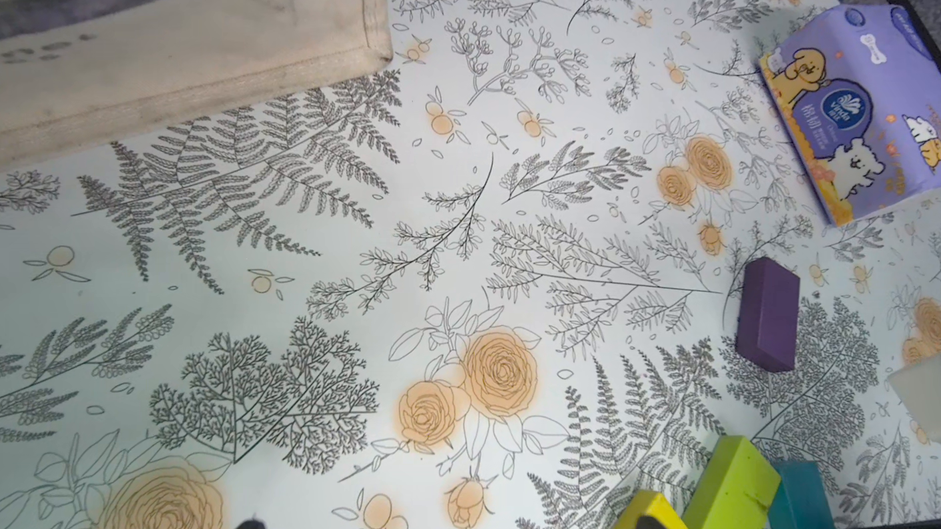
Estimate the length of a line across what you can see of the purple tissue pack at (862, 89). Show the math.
Physical span ≈ 13.3 cm
Endpoints: (826, 10), (913, 200)
Span in the image = √((913 - 826)² + (200 - 10)²) = 209 px
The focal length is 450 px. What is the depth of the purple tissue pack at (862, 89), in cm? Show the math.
Depth = focal length · physical span / span in the image = 450 · 13.3 / 209 = 28.6 cm
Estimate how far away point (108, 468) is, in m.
0.16
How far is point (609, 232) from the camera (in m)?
0.26
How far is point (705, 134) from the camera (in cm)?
31.5
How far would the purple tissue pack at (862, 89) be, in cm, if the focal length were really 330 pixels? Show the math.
Depth = focal length · physical span / span in the image = 330 · 13.3 / 209 = 21.0 cm
